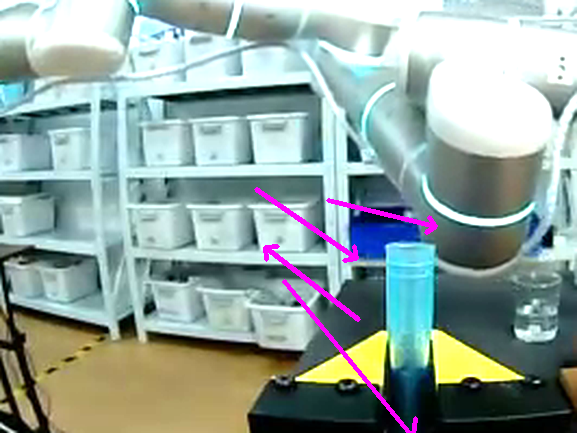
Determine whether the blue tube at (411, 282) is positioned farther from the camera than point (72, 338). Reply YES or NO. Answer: NO
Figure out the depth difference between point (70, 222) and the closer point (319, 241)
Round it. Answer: Point (70, 222) is 0.8 m farther back.
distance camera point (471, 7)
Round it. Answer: It's about 2.2 m away.
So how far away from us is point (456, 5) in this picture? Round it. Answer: I'd estimate 2.2 m.
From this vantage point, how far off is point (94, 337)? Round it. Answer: 2.6 m or so.
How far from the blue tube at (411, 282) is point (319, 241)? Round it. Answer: Approximately 2.2 m.
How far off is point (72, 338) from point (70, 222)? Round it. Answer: Roughly 0.9 m.
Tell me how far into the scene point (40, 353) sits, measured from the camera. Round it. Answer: Its depth is about 2.3 m.
